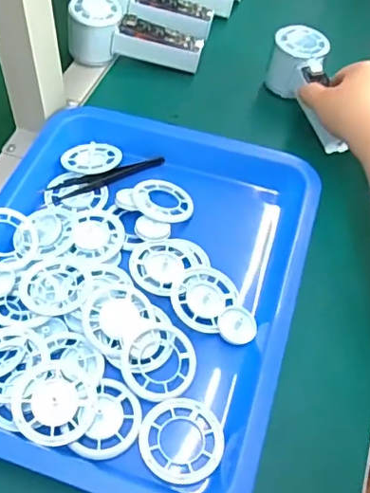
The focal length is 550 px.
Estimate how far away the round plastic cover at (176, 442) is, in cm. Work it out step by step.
Endpoints: (181, 397), (181, 487)
Actual size ~ 6.3 cm
Size in the image = 487 - 397 = 90 px
Distance from the camera = focal length * actual size / size in the image = 550 * 6.3 / 90 = 38.5 cm
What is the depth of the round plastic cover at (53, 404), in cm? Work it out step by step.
Endpoints: (9, 403), (96, 403)
Actual size ~ 6.1 cm
Size in the image = 96 - 9 = 87 px
Distance from the camera = focal length * actual size / size in the image = 550 * 6.1 / 87 = 38.6 cm
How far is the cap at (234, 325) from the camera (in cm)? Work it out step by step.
Endpoints: (216, 326), (257, 326)
Actual size ~ 3.2 cm
Size in the image = 257 - 216 = 41 px
Distance from the camera = focal length * actual size / size in the image = 550 * 3.2 / 41 = 42.9 cm
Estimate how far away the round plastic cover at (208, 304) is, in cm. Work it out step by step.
Endpoints: (222, 273), (184, 324)
Actual size ~ 5.1 cm
Size in the image = sqrt((222 - 184)**2 + (324 - 273)**2) = 64 px
Distance from the camera = focal length * actual size / size in the image = 550 * 5.1 / 64 = 43.8 cm
